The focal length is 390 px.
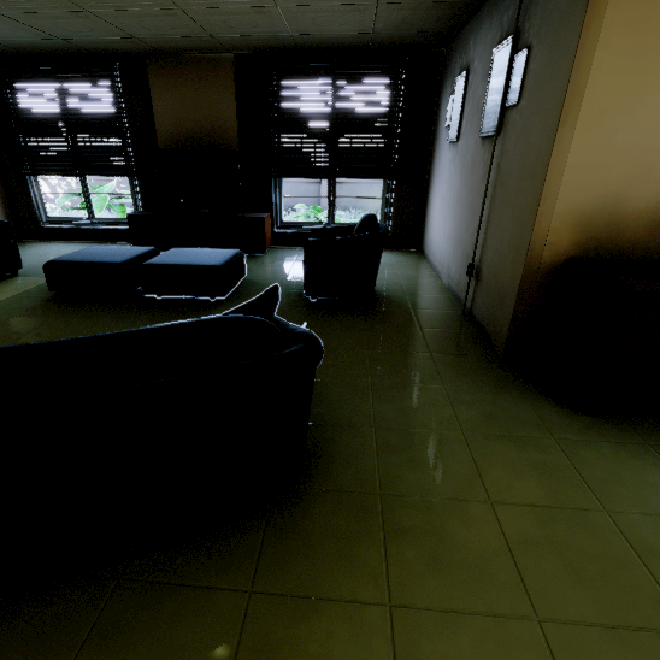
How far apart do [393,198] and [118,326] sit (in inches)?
184

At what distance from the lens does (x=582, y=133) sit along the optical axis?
7.99 feet

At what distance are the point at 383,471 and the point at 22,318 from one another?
3747 mm

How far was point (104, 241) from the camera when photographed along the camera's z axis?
690 cm

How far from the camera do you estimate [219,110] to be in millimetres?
5899

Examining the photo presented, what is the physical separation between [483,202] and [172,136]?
5.01 metres

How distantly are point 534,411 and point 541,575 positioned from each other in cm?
117

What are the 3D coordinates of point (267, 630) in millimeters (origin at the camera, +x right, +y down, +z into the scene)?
(-210, 1004, 1256)

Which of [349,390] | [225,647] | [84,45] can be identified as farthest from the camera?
[84,45]

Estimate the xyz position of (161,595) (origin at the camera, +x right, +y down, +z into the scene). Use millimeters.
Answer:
(-607, 957, 1338)

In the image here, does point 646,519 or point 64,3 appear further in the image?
point 64,3

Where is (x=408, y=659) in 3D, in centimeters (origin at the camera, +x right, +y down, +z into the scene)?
(25, 104, 121)

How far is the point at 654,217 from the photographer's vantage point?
2607 mm

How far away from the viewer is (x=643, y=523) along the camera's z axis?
1.72 metres

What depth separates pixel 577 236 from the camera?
8.78 feet

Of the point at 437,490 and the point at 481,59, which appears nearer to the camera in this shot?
the point at 437,490

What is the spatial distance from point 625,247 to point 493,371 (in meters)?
1.17

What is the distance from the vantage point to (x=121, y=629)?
4.04ft

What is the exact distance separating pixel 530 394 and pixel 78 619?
105 inches

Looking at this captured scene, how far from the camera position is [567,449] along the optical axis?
2146mm

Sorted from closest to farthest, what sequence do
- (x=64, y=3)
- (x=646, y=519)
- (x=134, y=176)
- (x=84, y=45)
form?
(x=646, y=519)
(x=64, y=3)
(x=84, y=45)
(x=134, y=176)

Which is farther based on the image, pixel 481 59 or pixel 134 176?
pixel 134 176

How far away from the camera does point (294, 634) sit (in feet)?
4.10
